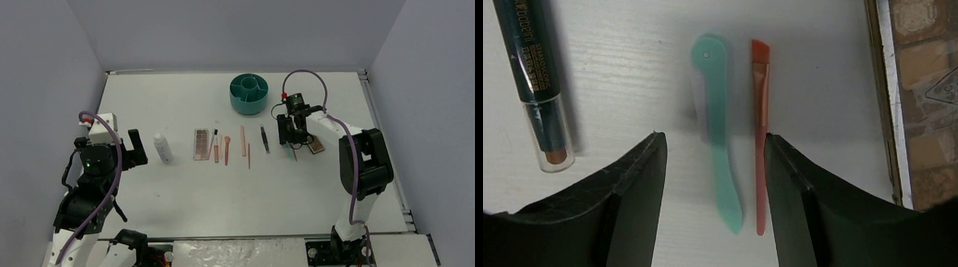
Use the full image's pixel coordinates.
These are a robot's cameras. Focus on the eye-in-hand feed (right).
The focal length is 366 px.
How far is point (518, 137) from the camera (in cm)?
17.8
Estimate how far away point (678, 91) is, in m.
0.163
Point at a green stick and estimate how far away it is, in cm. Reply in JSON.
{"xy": [719, 132], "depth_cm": 17.1}
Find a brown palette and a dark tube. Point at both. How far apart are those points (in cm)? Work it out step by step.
Brown palette: at (943, 53), depth: about 14.3 cm
Dark tube: at (522, 22), depth: about 14.1 cm
Difference across the image: about 16.6 cm
Depth difference = 14.3 - 14.1 = 0.2 cm
Straight-line distance = sqrt(difference across the image^2 + depth difference^2) = sqrt(16.6^2 + 0.2^2) = 16.6 cm
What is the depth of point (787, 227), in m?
0.098
